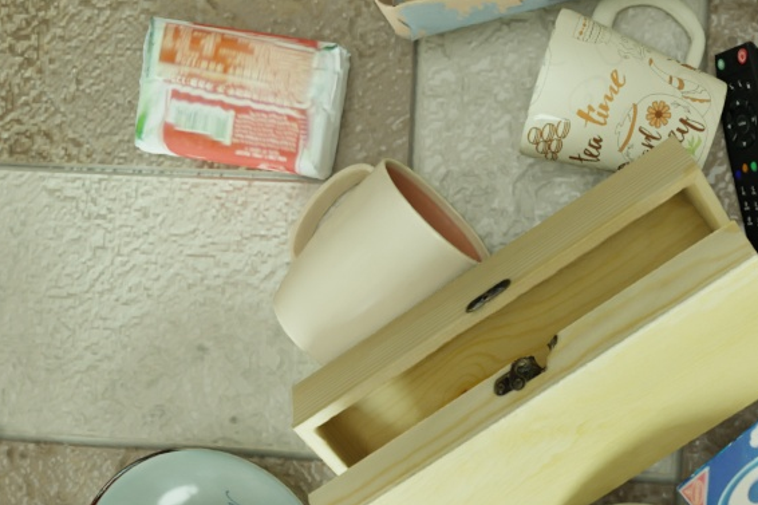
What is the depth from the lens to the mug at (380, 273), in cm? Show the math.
Opposite edges: (278, 324), (452, 207)
Actual size across the line of sight ≈ 11.9 cm
Size in the image = √((452 - 278)² + (324 - 207)²) = 210 px
Focal length ≈ 1230 px
Distance from the camera = focal length × actual size / size in the image = 1230 × 11.9 / 210 = 69.7 cm
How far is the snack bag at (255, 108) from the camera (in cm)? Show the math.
Opposite edges: (140, 83), (342, 113)
Actual size across the line of sight ≈ 11.8 cm
Size in the image = √((342 - 140)² + (113 - 83)²) = 204 px
Distance from the camera = focal length × actual size / size in the image = 1230 × 11.8 / 204 = 71.1 cm
